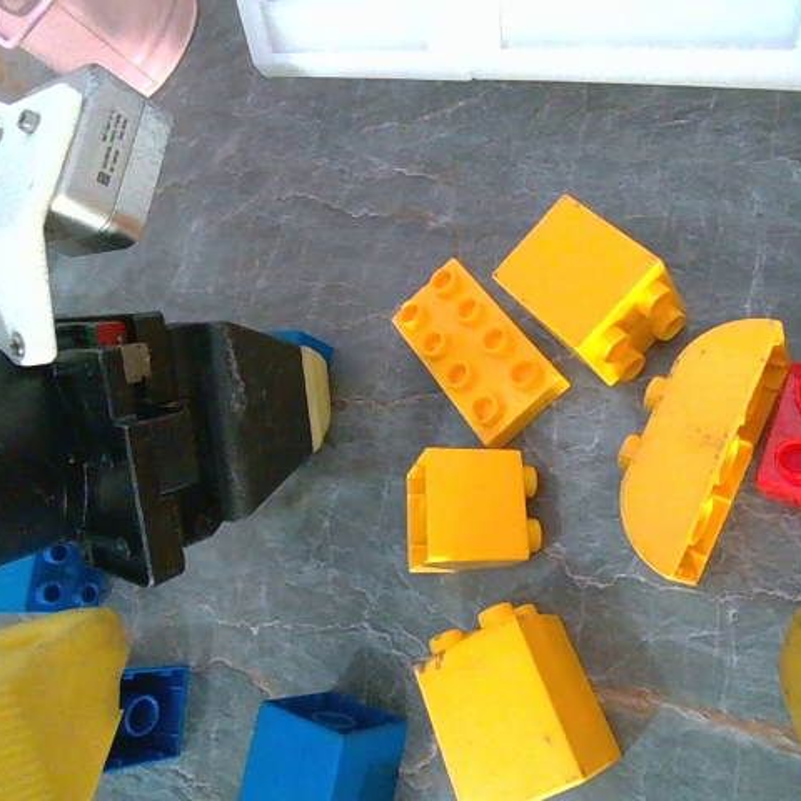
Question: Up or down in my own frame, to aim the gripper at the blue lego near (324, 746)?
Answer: Down.

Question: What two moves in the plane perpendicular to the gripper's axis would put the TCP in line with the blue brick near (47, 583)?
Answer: 0.165 m to the left and 0.111 m down.

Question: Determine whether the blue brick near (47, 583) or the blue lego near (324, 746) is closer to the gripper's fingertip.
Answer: The blue lego.

